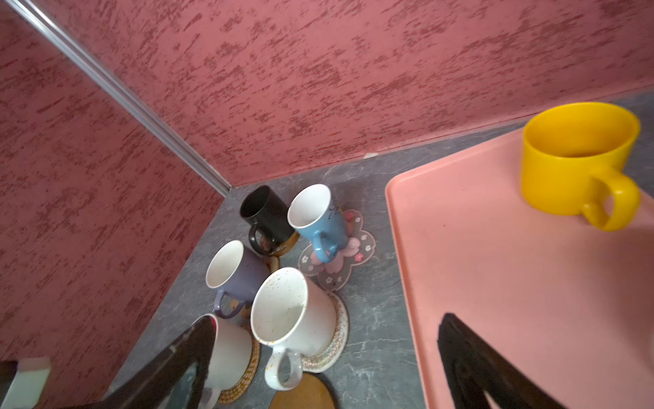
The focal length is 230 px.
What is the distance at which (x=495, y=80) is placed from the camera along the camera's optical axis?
1.266ft

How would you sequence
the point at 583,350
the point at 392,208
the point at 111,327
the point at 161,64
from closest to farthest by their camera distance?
the point at 583,350, the point at 392,208, the point at 161,64, the point at 111,327

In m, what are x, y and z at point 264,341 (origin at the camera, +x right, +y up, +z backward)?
(-0.070, -0.159, -0.273)

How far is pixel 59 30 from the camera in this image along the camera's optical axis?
53.4cm

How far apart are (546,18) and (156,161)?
0.91 meters

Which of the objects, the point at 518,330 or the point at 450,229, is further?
the point at 450,229

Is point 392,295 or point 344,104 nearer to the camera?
point 392,295

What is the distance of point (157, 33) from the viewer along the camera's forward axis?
48.3 cm

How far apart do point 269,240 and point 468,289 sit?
0.36 meters

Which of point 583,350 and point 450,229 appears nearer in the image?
point 583,350

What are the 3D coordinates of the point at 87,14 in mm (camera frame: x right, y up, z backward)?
(-510, 374, -497)

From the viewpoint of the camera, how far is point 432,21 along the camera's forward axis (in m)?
0.35

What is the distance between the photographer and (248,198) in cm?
49.3

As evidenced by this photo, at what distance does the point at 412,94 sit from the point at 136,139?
74.7 cm

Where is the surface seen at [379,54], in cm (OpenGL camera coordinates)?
(9.9, 23.5, -40.1)

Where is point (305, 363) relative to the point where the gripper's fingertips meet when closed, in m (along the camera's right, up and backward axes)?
(-0.024, -0.170, -0.234)

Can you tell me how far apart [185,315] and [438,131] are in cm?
68.6

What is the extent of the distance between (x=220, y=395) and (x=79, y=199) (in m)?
0.55

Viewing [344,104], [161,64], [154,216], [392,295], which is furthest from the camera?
[154,216]

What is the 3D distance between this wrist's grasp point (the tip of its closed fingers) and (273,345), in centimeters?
21.3

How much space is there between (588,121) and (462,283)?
21.6cm

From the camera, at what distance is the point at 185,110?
2.089 feet

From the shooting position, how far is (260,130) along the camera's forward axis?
2.030ft

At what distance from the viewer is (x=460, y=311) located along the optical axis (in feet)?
0.91

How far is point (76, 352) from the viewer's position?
20.61 inches

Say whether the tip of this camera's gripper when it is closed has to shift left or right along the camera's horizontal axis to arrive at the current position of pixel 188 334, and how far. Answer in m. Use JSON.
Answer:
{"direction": "left", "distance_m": 0.046}

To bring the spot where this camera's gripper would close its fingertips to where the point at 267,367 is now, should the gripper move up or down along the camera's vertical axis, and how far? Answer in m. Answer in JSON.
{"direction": "down", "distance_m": 0.127}
